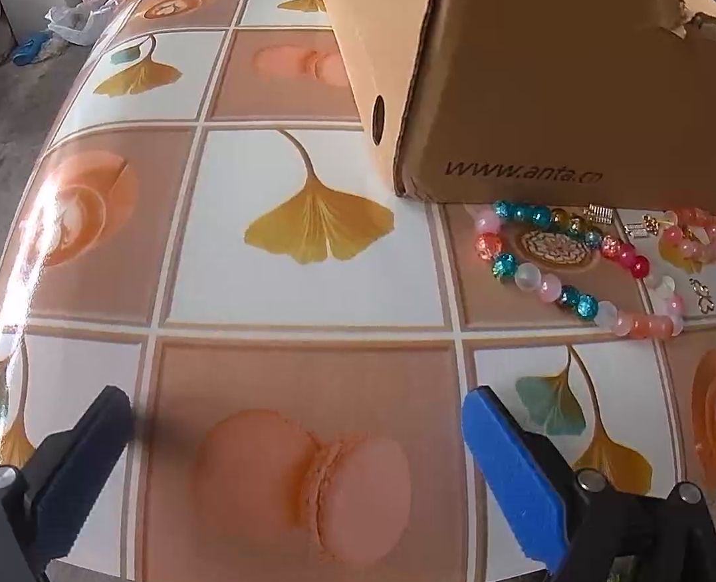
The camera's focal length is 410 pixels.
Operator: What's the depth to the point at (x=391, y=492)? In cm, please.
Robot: Around 10.5 cm.
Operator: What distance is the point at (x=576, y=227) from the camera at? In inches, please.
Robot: Around 6.1 in.
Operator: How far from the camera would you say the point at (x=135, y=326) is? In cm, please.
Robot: Around 11.4 cm.
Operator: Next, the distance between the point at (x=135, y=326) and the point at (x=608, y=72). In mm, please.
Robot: Around 171 mm.
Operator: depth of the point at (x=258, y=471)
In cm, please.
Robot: Around 10.2 cm.
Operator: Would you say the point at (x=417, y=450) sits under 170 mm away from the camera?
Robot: Yes.
